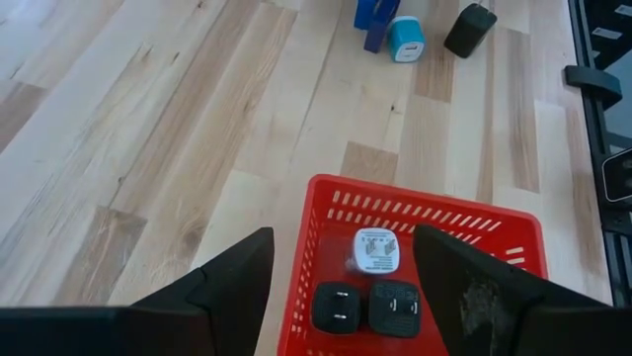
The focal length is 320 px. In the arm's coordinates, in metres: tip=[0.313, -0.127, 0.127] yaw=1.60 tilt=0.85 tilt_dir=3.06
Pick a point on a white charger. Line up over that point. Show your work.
White charger: pixel (376, 245)
Going straight down, the gripper lands at: (316, 288)
Gap right in the picture: about 0.040 m
Gap up in the picture: about 0.027 m
Picture right, in the arm's axes = (cos(yaw), sin(yaw)) = (cos(1.60), sin(1.60)) = (-0.029, 1.000)
Picture up, in the arm's axes = (-sin(yaw), cos(yaw)) = (-1.000, -0.029)
Move = gap right * picture right + gap up * picture up = 0.040 * (-0.029, 1.000) + 0.027 * (-1.000, -0.029) = (-0.028, 0.039) m
Goal = tip + move = (0.313, -0.127) + (-0.028, 0.039) = (0.285, -0.088) m
Distance to move = sqrt((-0.028)^2 + 0.039^2) = 0.048 m
Lined up before the move (within 0.02 m)? 0.048 >= 0.02, so no
